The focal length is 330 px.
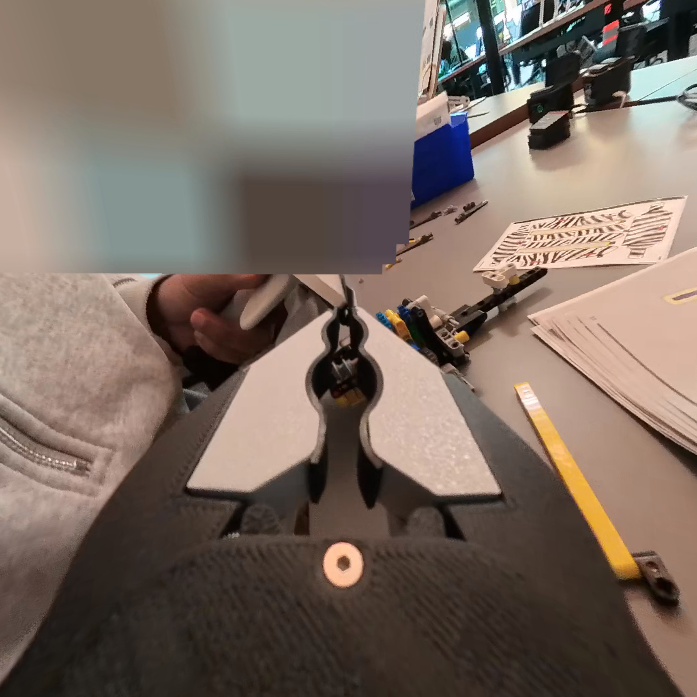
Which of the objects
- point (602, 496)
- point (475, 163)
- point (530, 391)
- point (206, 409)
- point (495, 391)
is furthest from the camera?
point (475, 163)

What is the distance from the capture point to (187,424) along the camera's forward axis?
0.078 meters

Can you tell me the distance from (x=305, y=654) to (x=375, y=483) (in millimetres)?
35

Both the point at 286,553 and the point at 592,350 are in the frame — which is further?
the point at 592,350

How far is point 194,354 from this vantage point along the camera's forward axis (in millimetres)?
252

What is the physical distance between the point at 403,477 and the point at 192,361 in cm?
22.9

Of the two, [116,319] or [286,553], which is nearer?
[286,553]

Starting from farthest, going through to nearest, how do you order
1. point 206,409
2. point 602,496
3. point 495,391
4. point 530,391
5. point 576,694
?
point 495,391 → point 530,391 → point 602,496 → point 206,409 → point 576,694

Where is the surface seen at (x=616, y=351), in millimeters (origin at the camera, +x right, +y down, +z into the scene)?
(159, 2, 196)

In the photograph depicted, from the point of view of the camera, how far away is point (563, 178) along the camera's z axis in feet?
1.359

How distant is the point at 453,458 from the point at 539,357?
0.184 metres

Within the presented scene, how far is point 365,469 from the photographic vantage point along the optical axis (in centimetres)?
7.7

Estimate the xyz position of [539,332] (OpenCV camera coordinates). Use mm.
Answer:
(136, -12, 235)

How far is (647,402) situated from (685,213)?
207 millimetres

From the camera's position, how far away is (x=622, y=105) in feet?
1.718

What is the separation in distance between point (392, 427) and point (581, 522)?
39 mm

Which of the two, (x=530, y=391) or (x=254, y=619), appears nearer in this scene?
(x=254, y=619)

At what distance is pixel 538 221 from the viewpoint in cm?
36.1

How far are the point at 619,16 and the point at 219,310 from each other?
9.113 ft

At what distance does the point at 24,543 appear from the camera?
0.126 metres

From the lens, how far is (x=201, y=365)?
25.6cm

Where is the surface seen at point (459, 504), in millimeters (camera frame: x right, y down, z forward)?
(21, 30, 64)

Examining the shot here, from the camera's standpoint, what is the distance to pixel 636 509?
0.460ft
